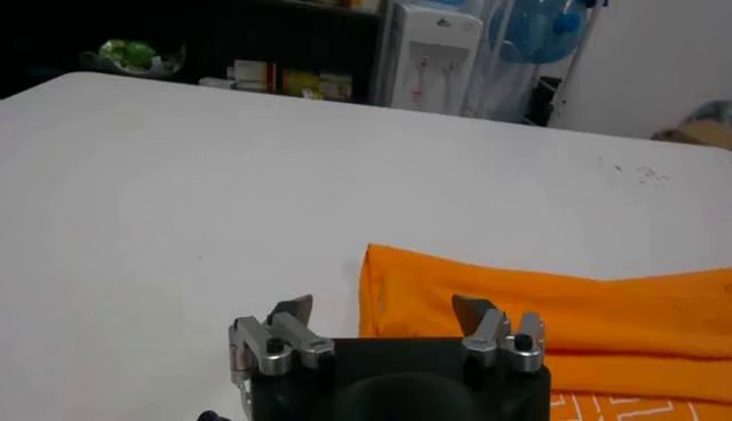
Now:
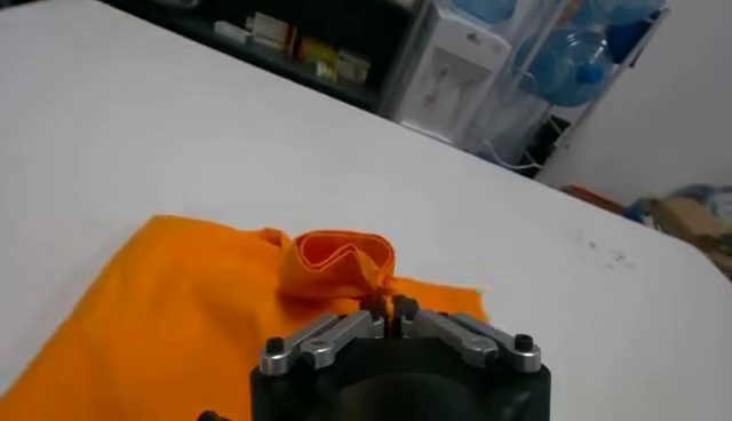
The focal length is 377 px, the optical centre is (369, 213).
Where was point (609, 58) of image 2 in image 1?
[581, 4]
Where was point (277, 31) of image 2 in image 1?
[258, 72]
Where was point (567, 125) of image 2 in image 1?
[559, 81]
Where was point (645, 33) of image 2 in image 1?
out of view
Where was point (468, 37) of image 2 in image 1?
[438, 23]
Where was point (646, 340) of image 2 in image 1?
[698, 237]
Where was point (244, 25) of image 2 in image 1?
[226, 76]
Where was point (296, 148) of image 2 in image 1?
[302, 147]
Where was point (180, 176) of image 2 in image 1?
[202, 190]
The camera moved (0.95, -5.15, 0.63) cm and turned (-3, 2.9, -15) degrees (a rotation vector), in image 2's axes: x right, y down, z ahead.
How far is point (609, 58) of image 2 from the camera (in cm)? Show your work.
Match in image 1: (581, 4)
Lens distortion: small
Corrected for the turn = (581, 4) rotated by (3, -2.9, 15) degrees = (611, 45)
Shift in y = 45 - 58 = -13 px
Pixels from centre = 45 - 213 = -168 px
Depth = (focal length · move down - pixels from centre · move ahead) / shift = (377 · (-5.15) - (-168) · 0.63) / (-13) = (-1941.55 - (-105.84)) / (-13) = -1835.71 / (-13) = 141.2 cm
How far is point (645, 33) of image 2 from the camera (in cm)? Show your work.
Match in image 1: out of view, so can't triangulate
Estimated depth ≈ 133.2 cm
